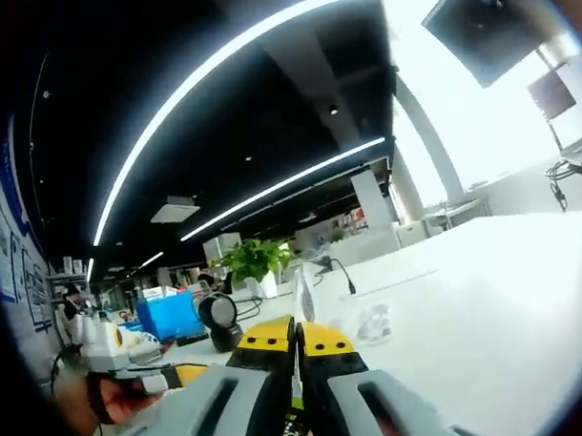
[request] Camera distance of the surface at (393, 239)? Reply in plain English.
[reply] The surface at (393, 239) sits about 3.5 feet away.
[request] the depth at the surface at (199, 329)? Reply in plain English.
[reply] Looks like 1.8 feet.
[request] Compute the depth difference, the surface at (160, 280) minus the surface at (448, 145). Reply in plain English.
[reply] That's about 11.5 feet.
[request] how far away is the surface at (166, 311) from the camera in this shot
Reply in plain English.
[reply] The surface at (166, 311) sits about 1.9 feet away.
[request] depth check: the surface at (449, 136) beyond the surface at (429, 161)?
[reply] no
[request] I'm wondering how far the surface at (393, 239) is from the surface at (160, 280). Reply in plain English.
[reply] They're about 20.7 feet apart.
[request] The surface at (429, 161) is how far from the surface at (166, 311)? Reply in plain English.
[reply] Roughly 10.4 feet in a straight line.
